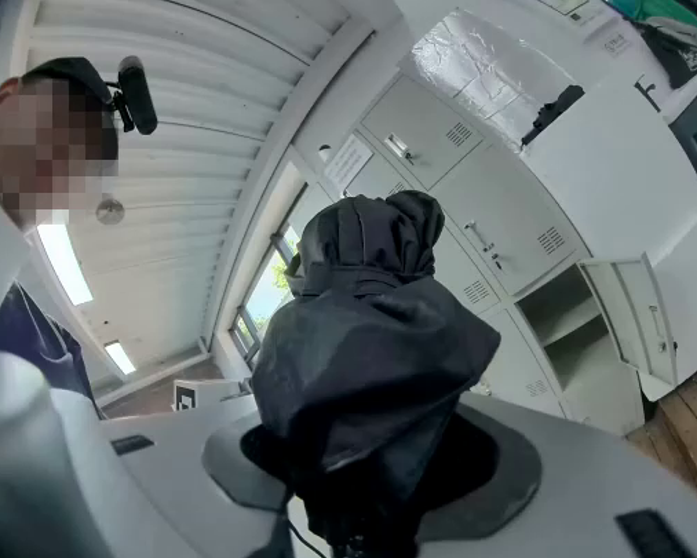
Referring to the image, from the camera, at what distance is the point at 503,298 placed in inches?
22.44

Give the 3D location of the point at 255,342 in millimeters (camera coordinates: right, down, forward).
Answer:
(-1425, 953, 2997)

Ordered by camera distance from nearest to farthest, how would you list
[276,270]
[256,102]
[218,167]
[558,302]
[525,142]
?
[525,142], [558,302], [256,102], [218,167], [276,270]

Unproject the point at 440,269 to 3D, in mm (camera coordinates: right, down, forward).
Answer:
(320, -35, 684)

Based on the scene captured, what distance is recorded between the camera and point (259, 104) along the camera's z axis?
1304 millimetres

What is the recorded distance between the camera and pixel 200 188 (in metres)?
1.60

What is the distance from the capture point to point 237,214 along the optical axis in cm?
199.7

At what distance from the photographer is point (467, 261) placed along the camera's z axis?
62.2 centimetres

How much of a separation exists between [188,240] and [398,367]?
2.56m

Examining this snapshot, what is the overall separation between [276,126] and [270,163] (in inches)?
12.58

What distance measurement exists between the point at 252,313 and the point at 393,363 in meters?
3.35

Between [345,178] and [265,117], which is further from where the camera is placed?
[265,117]

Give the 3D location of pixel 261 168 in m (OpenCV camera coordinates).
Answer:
(-0.788, -0.969, 1.674)

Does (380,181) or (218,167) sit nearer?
(380,181)

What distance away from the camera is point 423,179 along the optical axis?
65.4 cm

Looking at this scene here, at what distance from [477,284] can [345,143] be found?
0.77 m

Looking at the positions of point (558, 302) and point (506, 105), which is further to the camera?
point (558, 302)

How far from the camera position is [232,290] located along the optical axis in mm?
2631

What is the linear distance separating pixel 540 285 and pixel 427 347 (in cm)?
70.7

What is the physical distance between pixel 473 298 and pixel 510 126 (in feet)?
2.01

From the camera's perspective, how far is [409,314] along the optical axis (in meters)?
0.07

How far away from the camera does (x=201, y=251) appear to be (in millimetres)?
2162

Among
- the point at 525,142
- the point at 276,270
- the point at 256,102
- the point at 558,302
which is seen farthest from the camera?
the point at 276,270
